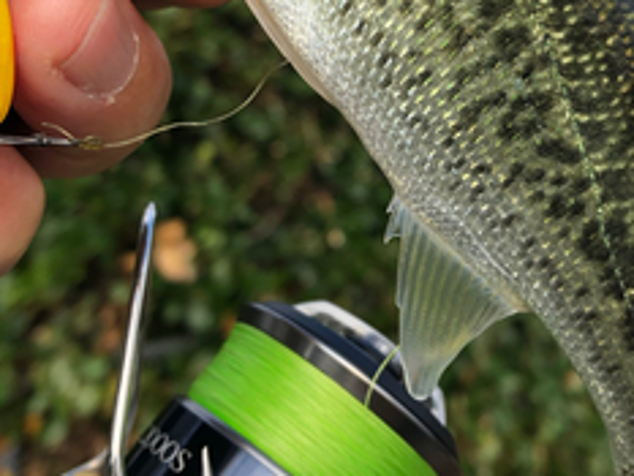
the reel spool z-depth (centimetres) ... 17.6
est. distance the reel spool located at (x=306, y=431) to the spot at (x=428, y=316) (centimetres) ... 2.4
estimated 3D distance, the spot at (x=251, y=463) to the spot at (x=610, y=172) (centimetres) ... 6.3
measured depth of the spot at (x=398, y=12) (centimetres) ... 16.7
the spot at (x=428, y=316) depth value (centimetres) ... 17.4
